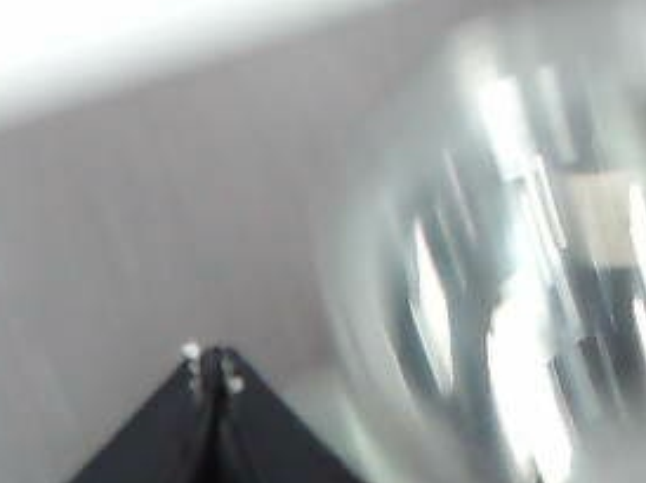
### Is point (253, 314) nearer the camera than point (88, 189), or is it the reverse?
point (253, 314)

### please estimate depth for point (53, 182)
67.2 cm

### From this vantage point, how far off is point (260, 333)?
51.4 cm

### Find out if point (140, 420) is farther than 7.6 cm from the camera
yes

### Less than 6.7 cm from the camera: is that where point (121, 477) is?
no

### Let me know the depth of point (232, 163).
66.0 cm

